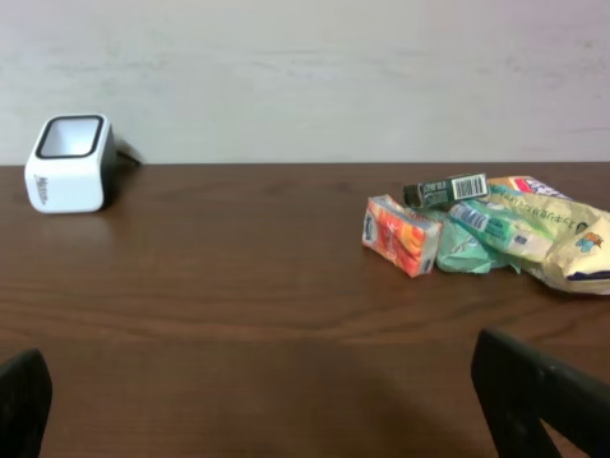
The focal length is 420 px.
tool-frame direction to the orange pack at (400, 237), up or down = down
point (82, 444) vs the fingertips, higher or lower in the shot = lower
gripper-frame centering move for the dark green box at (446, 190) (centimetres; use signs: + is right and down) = [18.4, 6.1]
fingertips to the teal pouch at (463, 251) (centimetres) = 33.6
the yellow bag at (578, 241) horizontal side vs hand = right
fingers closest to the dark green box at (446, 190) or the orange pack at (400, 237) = orange pack
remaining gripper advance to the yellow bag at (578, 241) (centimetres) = 21.5
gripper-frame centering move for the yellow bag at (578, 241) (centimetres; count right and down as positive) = [25.3, 7.2]
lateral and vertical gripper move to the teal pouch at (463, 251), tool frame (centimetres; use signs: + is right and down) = [19.0, 10.3]
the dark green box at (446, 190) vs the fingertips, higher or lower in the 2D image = higher
